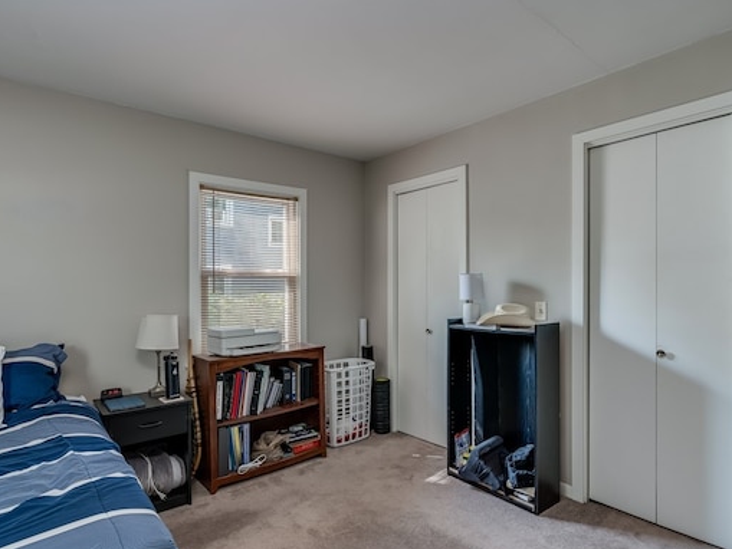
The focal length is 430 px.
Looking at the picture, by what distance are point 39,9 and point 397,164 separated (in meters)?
2.63

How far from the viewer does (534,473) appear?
254 centimetres

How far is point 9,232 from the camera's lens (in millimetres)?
2380

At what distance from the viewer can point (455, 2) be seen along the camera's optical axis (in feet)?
5.99

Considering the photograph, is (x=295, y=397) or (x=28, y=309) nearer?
(x=28, y=309)

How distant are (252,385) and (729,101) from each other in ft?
10.2

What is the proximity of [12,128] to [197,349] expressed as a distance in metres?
1.72

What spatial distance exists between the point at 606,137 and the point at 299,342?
2.59 meters

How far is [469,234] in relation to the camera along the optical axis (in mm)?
3254

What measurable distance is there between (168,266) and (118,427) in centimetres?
109

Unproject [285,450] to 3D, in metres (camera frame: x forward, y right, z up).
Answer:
(3.16, -0.60, -1.30)

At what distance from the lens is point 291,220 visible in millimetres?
3656

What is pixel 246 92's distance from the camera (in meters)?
2.62

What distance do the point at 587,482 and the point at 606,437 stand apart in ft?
0.99

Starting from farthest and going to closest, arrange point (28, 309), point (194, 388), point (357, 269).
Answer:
point (357, 269) > point (194, 388) > point (28, 309)

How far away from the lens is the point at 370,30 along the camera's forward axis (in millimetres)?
2009

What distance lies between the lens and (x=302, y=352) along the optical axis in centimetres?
321

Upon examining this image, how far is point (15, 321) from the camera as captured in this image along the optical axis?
2.38m

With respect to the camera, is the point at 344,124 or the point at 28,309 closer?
the point at 28,309

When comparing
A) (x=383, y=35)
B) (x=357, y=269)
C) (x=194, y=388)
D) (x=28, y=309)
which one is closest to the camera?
(x=383, y=35)

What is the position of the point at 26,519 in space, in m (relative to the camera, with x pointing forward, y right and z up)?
(1.16, -0.94, -0.68)

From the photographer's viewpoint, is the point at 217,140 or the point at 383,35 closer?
the point at 383,35

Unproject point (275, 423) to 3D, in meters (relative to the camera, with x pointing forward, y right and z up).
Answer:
(3.44, -0.73, -1.20)
